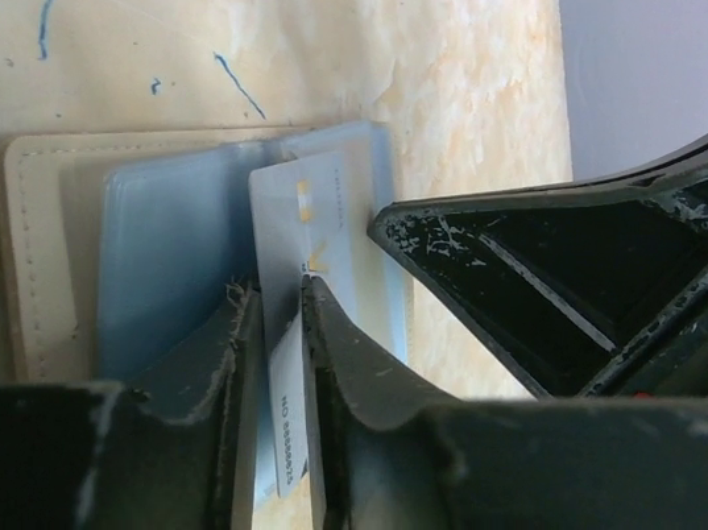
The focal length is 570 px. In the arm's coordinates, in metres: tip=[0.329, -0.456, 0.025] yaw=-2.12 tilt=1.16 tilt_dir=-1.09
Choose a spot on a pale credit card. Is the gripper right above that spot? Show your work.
Pale credit card: pixel (299, 199)
Spot straight below the gripper: (274, 287)
Offset right in the picture ≈ 0.011 m
Offset up in the picture ≈ 0.023 m
Picture right, in the arm's axes = (cos(yaw), sin(yaw)) = (cos(-2.12), sin(-2.12)) = (-0.522, -0.853)
Picture up, in the arm's axes = (-sin(yaw), cos(yaw)) = (0.853, -0.522)
Move = offset right × picture right + offset up × picture up = 0.011 × (-0.522, -0.853) + 0.023 × (0.853, -0.522) = (0.014, -0.021) m
New position = tip + move = (0.329, -0.456) + (0.014, -0.021) = (0.343, -0.477) m
Length of the move = √(0.014² + (-0.021)²) = 0.025 m
Lined up (within 0.02 m)? 0.025 ≥ 0.02, so no
